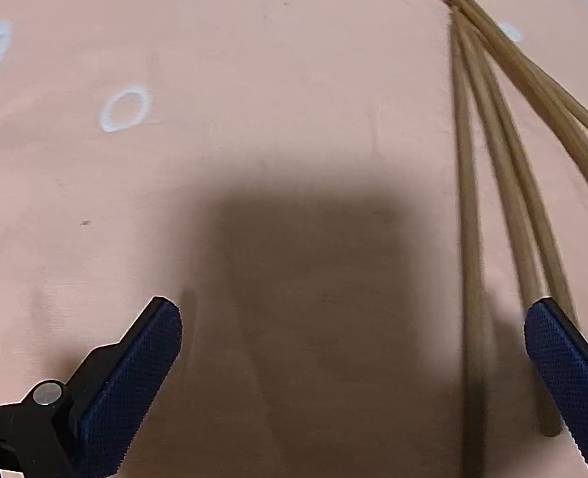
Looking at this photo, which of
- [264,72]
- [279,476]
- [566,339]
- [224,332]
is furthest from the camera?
[264,72]

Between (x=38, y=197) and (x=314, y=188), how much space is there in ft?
0.380

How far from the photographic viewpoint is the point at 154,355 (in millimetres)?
102

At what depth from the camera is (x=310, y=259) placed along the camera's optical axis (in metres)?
0.148

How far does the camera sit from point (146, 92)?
18.6 cm

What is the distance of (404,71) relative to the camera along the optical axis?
197 millimetres

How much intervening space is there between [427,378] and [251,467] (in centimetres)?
6.1

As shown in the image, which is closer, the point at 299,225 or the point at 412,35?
the point at 299,225

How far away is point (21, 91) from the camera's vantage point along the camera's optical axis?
0.188 meters

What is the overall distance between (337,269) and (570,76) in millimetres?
194

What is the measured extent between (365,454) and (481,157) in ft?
0.428

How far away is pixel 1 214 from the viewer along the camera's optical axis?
5.98 inches

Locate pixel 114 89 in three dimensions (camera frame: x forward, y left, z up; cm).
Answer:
(18.7, 9.0, 6.9)

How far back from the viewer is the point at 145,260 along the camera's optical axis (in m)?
0.145

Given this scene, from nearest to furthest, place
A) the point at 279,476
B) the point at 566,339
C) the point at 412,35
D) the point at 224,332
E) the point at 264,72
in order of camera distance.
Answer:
1. the point at 566,339
2. the point at 279,476
3. the point at 224,332
4. the point at 264,72
5. the point at 412,35

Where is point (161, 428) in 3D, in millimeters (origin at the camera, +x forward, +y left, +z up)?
(118, 42, -59)

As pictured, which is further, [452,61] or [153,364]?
[452,61]

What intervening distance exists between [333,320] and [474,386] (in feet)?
0.168

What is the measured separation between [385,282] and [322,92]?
95 mm

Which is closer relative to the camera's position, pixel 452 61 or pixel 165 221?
pixel 165 221

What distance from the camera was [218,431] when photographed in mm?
119

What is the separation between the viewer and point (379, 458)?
0.116 meters

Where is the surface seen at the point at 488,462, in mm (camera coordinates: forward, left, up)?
(113, -58, -73)
